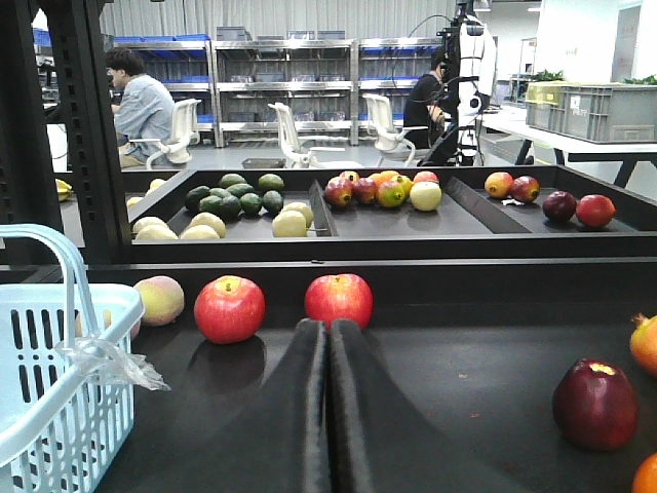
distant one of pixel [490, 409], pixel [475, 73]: pixel [475, 73]
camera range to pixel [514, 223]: 108.4 centimeters
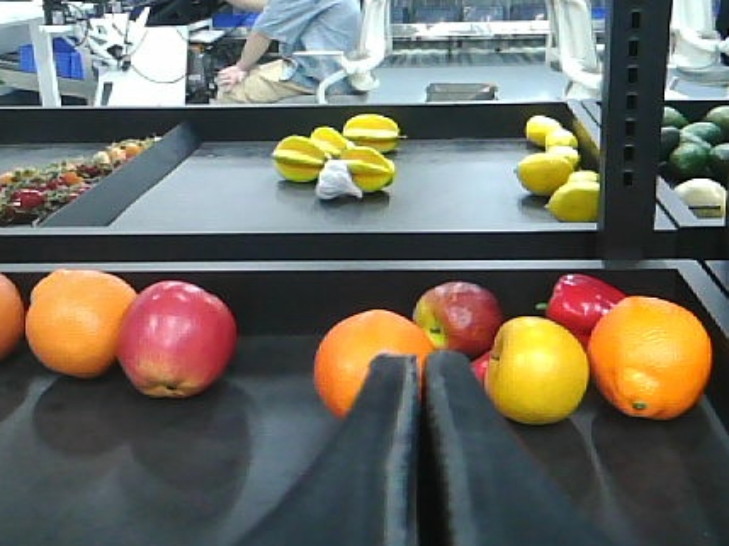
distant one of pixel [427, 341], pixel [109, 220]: pixel [109, 220]
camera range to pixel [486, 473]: 8.5 centimeters
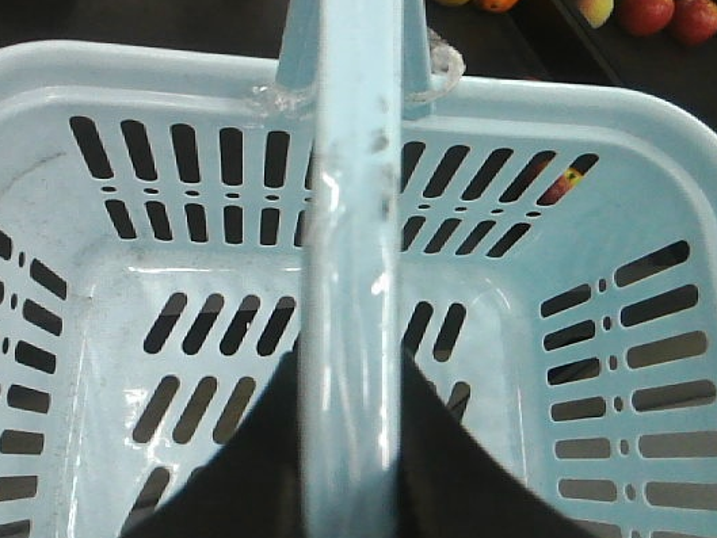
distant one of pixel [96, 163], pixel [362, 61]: pixel [96, 163]
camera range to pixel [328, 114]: 10.4 centimeters
